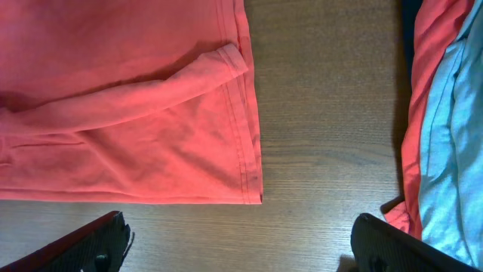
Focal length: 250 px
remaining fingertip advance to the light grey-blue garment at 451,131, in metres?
0.127

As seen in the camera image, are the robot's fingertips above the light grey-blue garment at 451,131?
no

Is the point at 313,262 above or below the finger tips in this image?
below

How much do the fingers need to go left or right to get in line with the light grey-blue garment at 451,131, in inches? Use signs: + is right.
7.4

